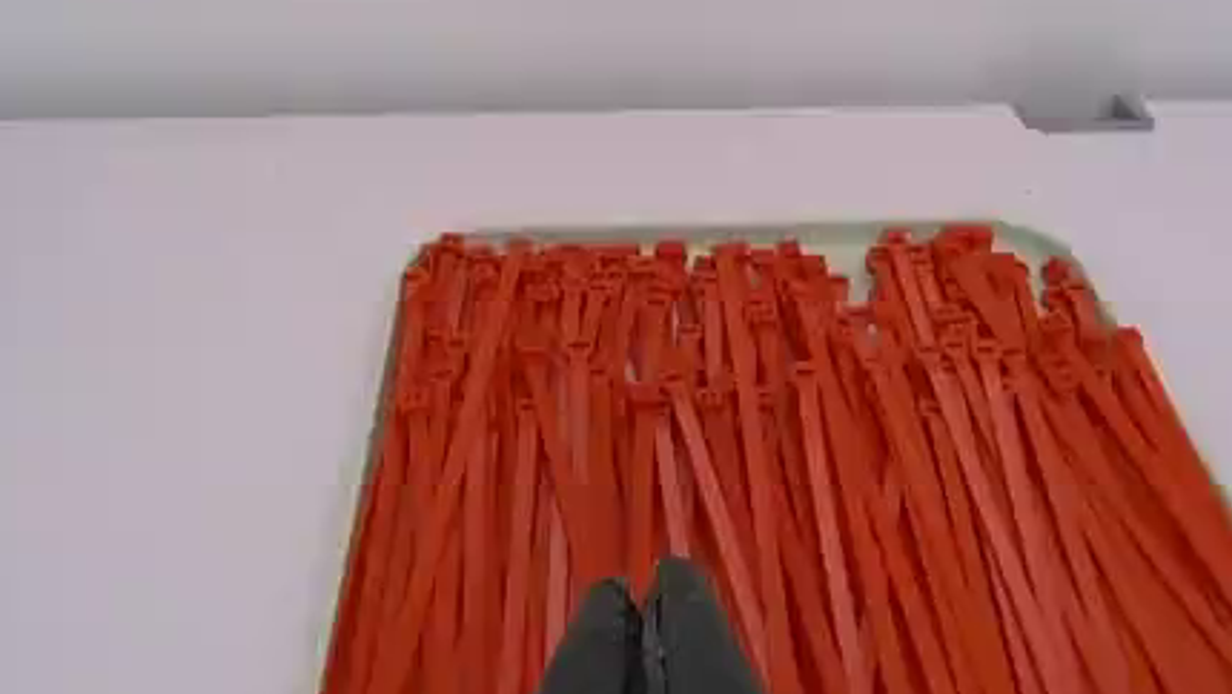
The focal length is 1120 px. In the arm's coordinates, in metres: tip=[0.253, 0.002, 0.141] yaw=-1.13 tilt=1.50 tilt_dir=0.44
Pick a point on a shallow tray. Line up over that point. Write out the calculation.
Shallow tray: at (1032, 236)
Going straight down, the gripper lands: below the image
Offset right in the image ≈ 0.160 m
Offset up in the image ≈ 0.325 m
Image right, in the arm's axes = (cos(yaw), sin(yaw)) = (cos(-1.13), sin(-1.13)) = (0.427, -0.904)
Image up, in the arm's axes = (-sin(yaw), cos(yaw)) = (0.904, 0.427)
Move = offset right × image right + offset up × image up = 0.160 × (0.427, -0.904) + 0.325 × (0.904, 0.427) = (0.362, -0.006) m
Goal = tip + move = (0.253, 0.002) + (0.362, -0.006) = (0.615, -0.004) m
Length of the move = √(0.362² + (-0.006)²) = 0.362 m
Lined up before the move (within 0.02 m)? 0.362 ≥ 0.02, so no
